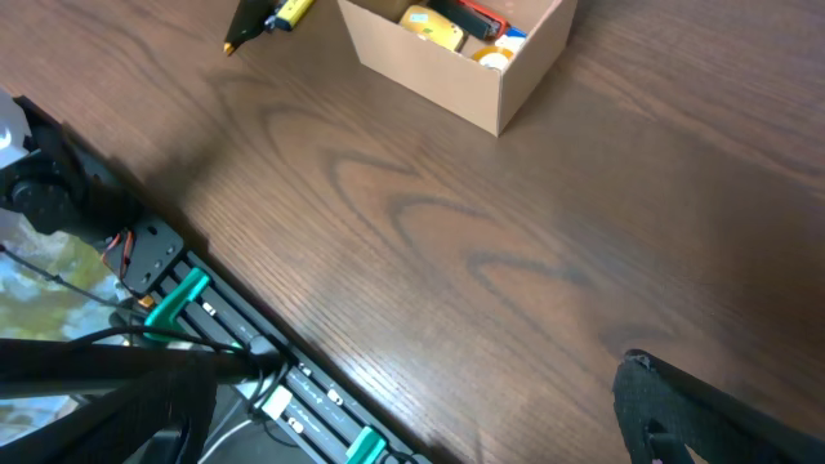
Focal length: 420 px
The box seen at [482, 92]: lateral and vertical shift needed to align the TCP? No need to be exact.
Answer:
right 67 millimetres / up 26 millimetres
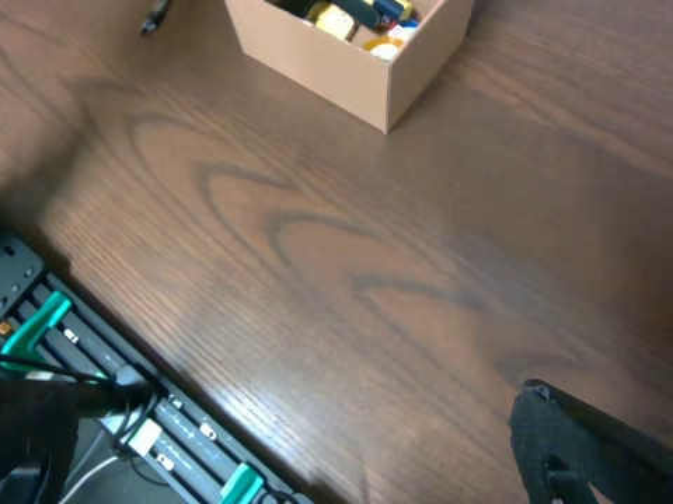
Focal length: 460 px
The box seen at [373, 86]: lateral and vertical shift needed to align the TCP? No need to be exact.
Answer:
right 71 millimetres / up 38 millimetres
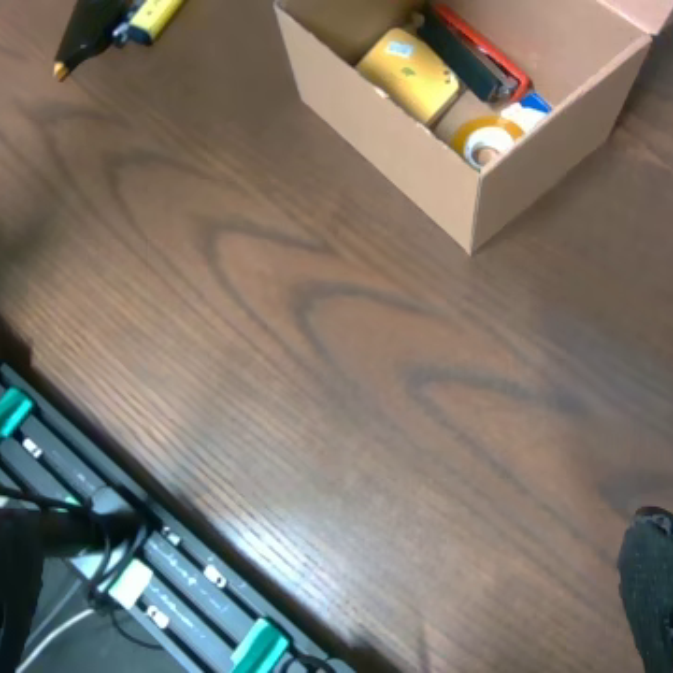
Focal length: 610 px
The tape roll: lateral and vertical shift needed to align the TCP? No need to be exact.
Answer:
right 114 millimetres / up 20 millimetres
